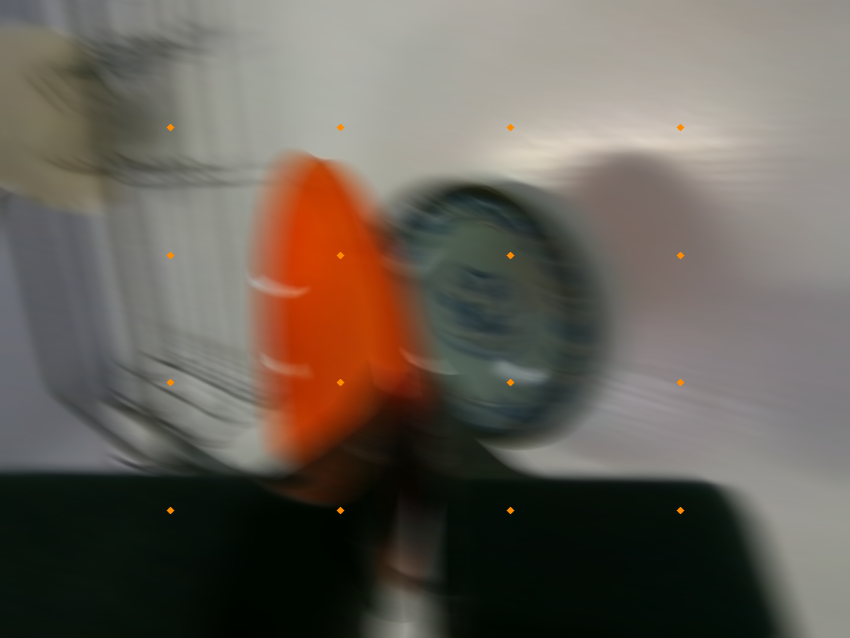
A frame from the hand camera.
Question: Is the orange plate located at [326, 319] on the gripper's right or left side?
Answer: Left

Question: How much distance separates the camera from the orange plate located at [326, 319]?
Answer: Approximately 20.7 cm

